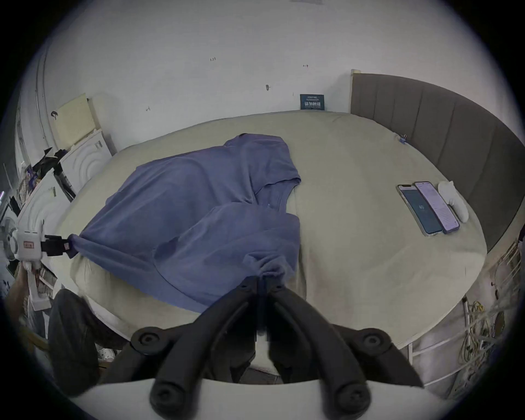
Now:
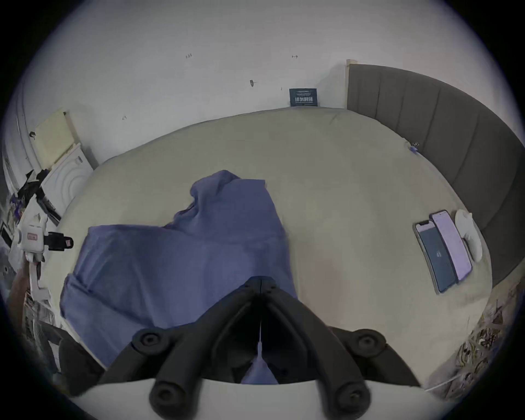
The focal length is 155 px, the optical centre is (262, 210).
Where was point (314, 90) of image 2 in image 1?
[322, 96]
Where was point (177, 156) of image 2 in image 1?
[202, 140]
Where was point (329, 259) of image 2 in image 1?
[326, 196]
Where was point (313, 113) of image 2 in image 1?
[320, 115]
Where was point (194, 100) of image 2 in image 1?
[215, 99]
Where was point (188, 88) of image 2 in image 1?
[210, 88]
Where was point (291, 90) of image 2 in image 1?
[301, 95]
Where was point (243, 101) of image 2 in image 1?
[258, 102]
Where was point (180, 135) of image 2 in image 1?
[201, 128]
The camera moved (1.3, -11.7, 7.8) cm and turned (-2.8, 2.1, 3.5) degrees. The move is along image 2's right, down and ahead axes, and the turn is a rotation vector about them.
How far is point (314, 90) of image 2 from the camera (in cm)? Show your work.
In image 1: (322, 96)
Lens distortion: too large to triangulate
Estimated depth ≈ 74.9 cm
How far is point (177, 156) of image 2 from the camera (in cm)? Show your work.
In image 1: (202, 140)
Lens distortion: too large to triangulate
Estimated depth ≈ 51.3 cm
